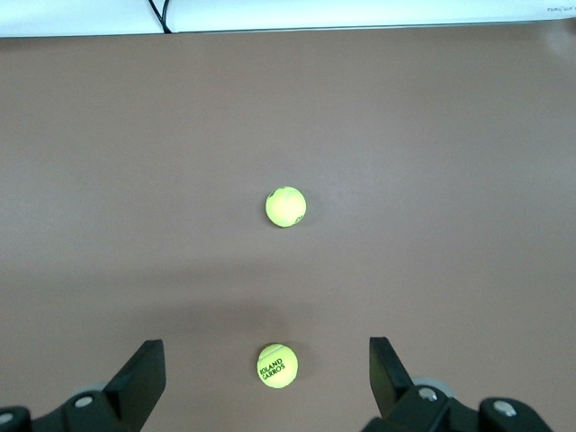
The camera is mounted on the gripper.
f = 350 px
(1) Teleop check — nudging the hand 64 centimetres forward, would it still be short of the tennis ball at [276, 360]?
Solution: No
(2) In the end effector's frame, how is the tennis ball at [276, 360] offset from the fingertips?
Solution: 0.7 centimetres left; 21.3 centimetres down; 37.0 centimetres forward
